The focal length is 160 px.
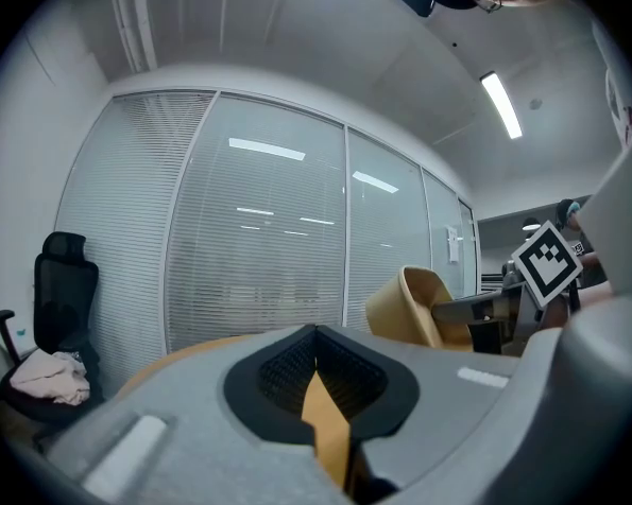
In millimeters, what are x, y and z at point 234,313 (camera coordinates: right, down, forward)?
(-450, 340, 801)

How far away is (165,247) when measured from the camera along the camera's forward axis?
66.9 centimetres

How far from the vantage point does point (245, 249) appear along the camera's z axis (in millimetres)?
856

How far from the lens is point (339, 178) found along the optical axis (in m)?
1.140

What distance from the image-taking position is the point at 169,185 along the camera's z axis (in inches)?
27.22

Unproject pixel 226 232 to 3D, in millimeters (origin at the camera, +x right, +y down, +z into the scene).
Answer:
(-498, -108, 821)

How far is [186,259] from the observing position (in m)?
0.724

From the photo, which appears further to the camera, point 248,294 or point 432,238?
point 432,238

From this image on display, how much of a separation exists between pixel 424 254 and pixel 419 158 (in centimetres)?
124.5

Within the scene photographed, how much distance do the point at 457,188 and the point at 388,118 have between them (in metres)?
1.696

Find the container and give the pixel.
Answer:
[415, 308]

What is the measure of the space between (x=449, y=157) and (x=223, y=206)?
348.1 centimetres

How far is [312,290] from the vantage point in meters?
0.991

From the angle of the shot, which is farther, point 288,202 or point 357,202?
point 357,202

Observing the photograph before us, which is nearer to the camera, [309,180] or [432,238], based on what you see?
[309,180]

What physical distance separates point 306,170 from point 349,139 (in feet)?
1.958

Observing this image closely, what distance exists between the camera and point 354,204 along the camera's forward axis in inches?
45.90

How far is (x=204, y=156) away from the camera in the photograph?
0.778 metres
